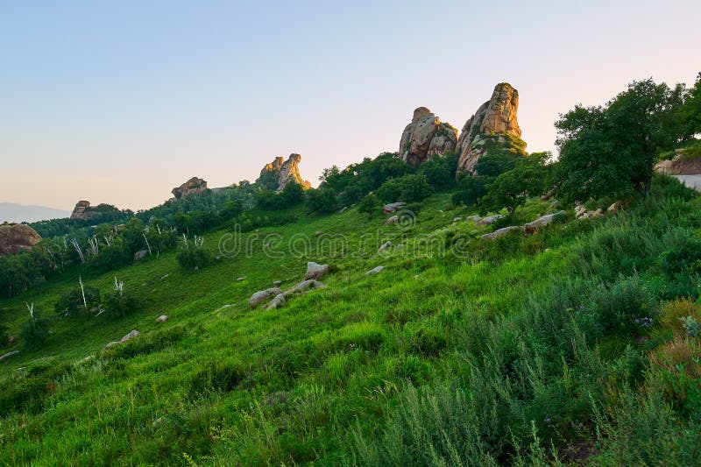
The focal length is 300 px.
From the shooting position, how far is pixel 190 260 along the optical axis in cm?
4812

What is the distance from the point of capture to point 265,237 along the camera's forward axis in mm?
61375

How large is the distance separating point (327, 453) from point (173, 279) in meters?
50.3

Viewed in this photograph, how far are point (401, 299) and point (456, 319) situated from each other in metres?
3.20

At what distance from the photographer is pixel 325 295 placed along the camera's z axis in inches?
534

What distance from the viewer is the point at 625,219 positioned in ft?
36.0

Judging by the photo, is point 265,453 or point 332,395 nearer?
point 265,453

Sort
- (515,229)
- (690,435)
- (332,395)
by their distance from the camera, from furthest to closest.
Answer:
1. (515,229)
2. (332,395)
3. (690,435)

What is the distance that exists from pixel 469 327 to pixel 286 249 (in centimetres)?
4494

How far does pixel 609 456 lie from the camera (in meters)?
2.22

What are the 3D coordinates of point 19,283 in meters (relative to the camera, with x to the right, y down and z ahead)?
(-65.12, 9.83, 58.59)

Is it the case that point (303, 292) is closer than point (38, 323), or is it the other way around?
point (303, 292)

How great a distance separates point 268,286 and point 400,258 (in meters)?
15.6

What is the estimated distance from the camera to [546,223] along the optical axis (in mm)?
16797

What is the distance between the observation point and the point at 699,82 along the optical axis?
28.6 metres

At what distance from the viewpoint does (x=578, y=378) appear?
360 cm

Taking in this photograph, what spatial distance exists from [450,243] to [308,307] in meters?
12.5

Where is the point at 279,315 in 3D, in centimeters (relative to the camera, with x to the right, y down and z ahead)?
(-299, 349, 1262)

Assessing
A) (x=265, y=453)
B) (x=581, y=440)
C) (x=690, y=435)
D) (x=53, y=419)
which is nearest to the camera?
(x=690, y=435)

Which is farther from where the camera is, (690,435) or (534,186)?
(534,186)

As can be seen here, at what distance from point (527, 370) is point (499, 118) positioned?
3520 inches

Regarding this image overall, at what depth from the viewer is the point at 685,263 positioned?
582 centimetres

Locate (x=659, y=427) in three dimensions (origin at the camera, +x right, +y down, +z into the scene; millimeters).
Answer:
(2238, 1403, 2156)
